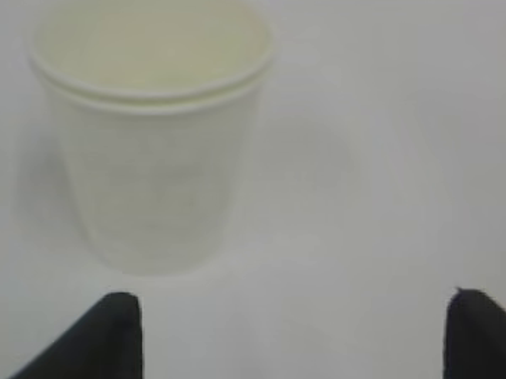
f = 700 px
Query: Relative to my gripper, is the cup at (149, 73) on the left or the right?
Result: That's left.
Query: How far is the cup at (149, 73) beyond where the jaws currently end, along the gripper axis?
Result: Around 14.3cm forward.
